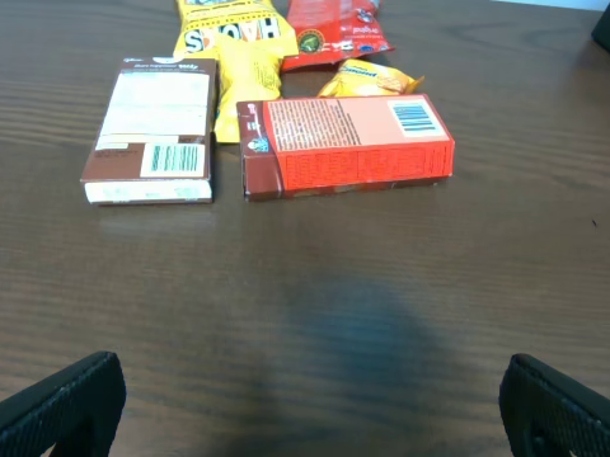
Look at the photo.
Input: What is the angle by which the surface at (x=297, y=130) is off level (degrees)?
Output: approx. 2 degrees
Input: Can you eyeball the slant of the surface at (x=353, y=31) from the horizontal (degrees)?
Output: approx. 13 degrees
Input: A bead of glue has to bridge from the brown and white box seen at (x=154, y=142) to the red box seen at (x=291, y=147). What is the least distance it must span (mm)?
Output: approx. 19 mm
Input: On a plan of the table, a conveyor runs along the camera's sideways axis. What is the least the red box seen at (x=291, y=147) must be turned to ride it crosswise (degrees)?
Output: approx. 75 degrees
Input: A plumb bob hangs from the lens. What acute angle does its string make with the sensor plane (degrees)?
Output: approx. 51 degrees
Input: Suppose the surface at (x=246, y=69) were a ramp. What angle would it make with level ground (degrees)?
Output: approx. 3 degrees
